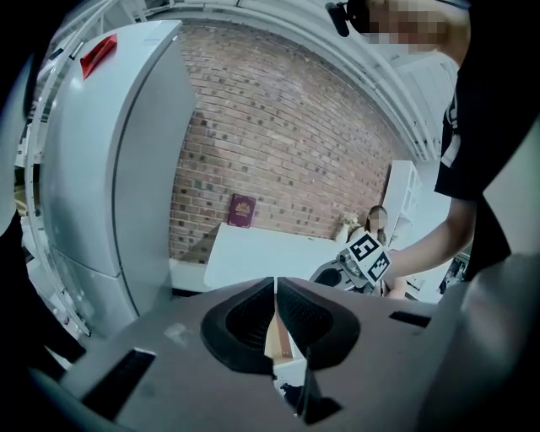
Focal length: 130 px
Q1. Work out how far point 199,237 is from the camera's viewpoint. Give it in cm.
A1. About 86 cm

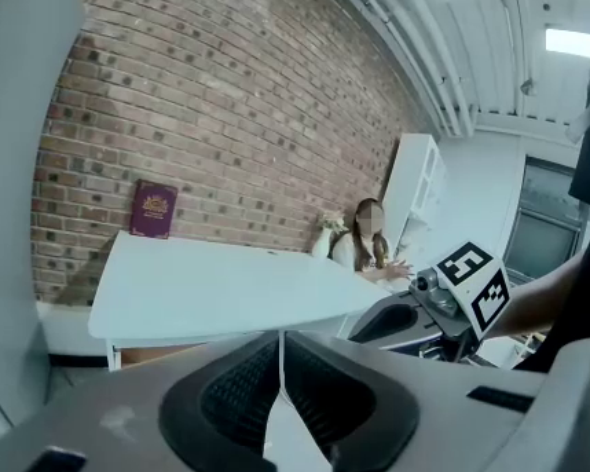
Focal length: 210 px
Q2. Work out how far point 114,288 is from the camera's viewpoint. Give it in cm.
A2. About 38 cm

